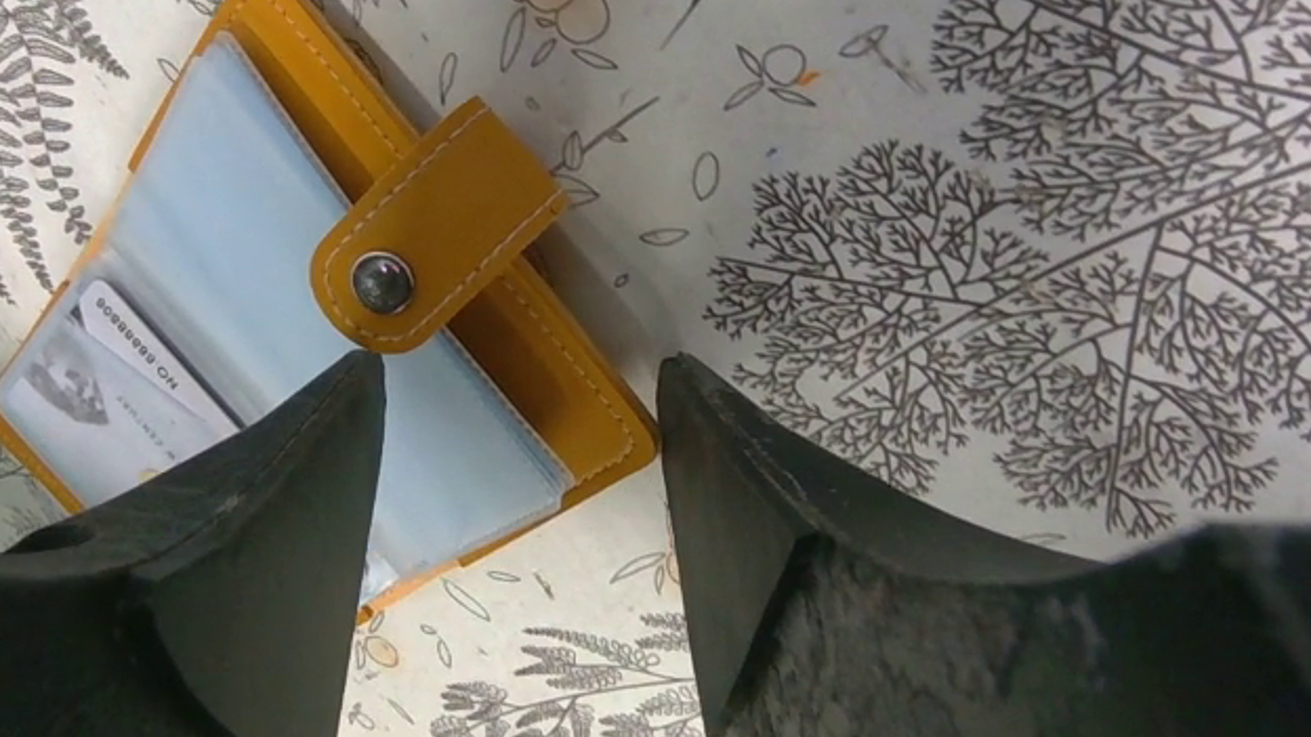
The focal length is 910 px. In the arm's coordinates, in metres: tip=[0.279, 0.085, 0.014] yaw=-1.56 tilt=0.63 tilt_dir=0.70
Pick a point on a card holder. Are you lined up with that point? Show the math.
Card holder: at (230, 263)
Where the gripper would land, going straight down: (524, 372)
Offset right in the picture ≈ -0.058 m
Offset up in the picture ≈ 0.011 m
Picture right, in the arm's axes = (cos(yaw), sin(yaw)) = (cos(-1.56), sin(-1.56)) = (0.011, -1.000)
Picture up, in the arm's axes = (-sin(yaw), cos(yaw)) = (1.000, 0.011)
Move = offset right · picture right + offset up · picture up = -0.058 · (0.011, -1.000) + 0.011 · (1.000, 0.011) = (0.010, 0.058) m
New position = tip + move = (0.279, 0.085) + (0.010, 0.058) = (0.289, 0.143) m
Length of the move = √(0.010² + 0.058²) = 0.059 m
Lined up (within 0.02 m)? 0.059 ≥ 0.02, so no
